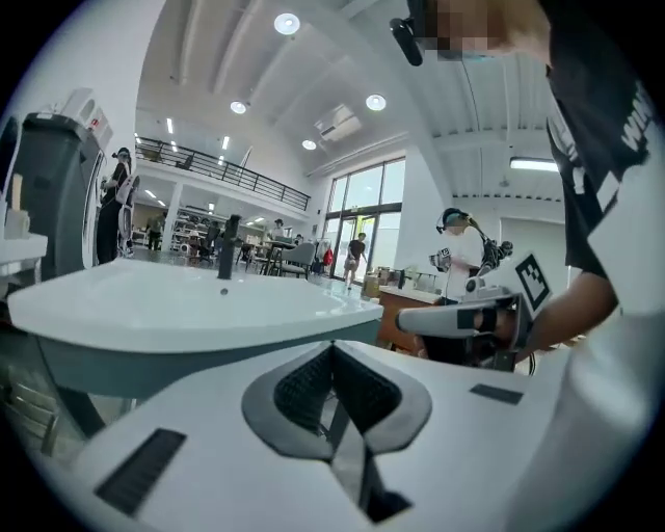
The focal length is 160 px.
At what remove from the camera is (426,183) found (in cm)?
342.8

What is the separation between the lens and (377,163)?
4.857 meters

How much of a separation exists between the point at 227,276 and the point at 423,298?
107.0cm

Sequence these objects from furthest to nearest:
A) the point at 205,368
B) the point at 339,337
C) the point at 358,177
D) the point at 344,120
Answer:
the point at 358,177 > the point at 344,120 > the point at 339,337 > the point at 205,368

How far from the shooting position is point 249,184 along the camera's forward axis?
4.949 m

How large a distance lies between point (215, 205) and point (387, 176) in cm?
599.3

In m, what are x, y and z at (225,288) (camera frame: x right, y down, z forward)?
(-0.266, 0.059, 0.349)

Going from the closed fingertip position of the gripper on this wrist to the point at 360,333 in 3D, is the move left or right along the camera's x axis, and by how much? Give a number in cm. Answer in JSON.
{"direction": "right", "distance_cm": 6.0}

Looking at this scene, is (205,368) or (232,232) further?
(232,232)

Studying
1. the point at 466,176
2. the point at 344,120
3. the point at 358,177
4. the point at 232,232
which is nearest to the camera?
the point at 232,232

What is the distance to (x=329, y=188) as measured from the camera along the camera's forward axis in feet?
19.877

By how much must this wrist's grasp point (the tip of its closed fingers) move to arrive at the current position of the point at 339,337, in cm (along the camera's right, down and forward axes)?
(0.7, 9.7, 19.8)

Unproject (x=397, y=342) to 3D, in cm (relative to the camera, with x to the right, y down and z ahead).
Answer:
(47.2, 55.9, 101.6)

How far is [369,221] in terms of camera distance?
196.76 inches

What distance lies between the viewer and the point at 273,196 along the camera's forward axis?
5617mm

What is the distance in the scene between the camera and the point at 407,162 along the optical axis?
3828 mm

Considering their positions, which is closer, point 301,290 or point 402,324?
point 402,324

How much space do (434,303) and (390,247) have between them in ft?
12.311

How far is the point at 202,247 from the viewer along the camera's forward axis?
11.577ft

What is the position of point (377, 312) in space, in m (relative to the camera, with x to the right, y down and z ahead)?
(0.124, 0.128, 0.405)

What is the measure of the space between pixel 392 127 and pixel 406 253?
3895mm

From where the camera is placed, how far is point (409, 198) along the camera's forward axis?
3.768m

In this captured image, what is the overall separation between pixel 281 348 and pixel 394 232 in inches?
186.71

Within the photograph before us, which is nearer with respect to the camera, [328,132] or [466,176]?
[466,176]

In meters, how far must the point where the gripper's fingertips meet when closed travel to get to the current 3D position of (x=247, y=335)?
0.141

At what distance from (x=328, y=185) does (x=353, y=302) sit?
21.654 ft

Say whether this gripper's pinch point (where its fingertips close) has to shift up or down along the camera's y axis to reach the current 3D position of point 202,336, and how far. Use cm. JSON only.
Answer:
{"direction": "down", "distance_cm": 2.8}
